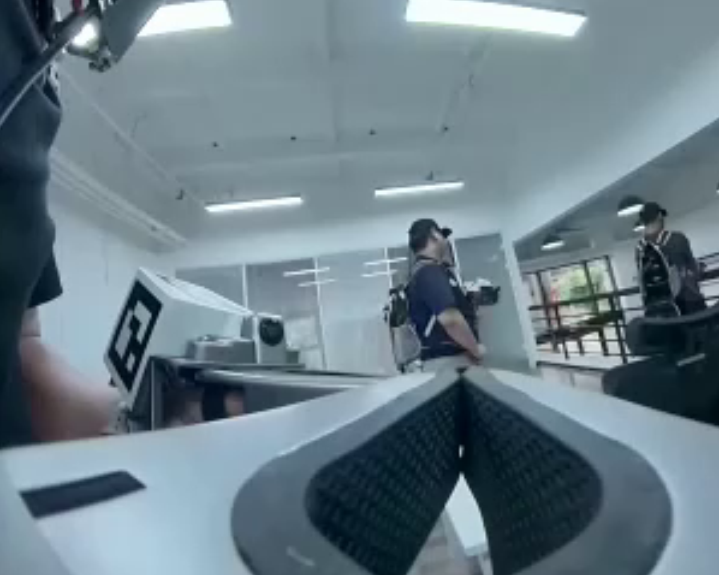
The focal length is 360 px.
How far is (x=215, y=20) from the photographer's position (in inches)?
64.57

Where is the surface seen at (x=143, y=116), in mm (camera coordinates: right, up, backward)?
(-2600, 1783, -3818)

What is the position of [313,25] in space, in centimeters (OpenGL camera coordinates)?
(-50.5, 214.5, -261.8)

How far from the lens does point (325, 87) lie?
344.7 cm

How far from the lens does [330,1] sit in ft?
7.720

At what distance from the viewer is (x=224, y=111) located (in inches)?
151.07

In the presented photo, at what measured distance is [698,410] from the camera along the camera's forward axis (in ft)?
2.940

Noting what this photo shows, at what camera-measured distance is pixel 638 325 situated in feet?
2.705

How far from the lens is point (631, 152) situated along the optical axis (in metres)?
2.716

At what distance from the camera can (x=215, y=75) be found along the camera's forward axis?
322.9cm

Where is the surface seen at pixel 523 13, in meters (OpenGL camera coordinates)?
(0.880, 1.566, -1.550)

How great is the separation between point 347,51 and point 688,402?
3519 mm

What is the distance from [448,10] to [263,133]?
3.217m

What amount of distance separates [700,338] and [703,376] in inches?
7.21

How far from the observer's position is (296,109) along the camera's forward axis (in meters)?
3.862
